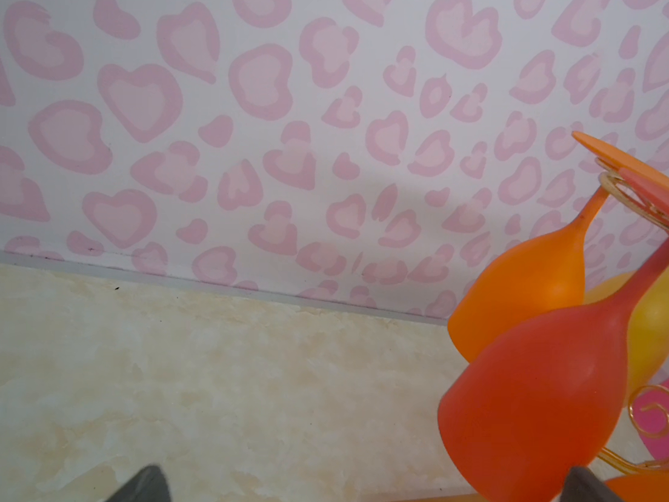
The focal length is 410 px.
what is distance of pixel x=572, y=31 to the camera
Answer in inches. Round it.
19in.
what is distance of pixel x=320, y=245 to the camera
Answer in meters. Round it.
0.57m.
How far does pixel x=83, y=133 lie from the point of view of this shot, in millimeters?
426mm.
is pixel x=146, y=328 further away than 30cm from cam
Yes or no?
Yes.
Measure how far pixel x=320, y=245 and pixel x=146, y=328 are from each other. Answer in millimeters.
234mm.
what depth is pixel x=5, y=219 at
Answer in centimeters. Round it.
46cm.
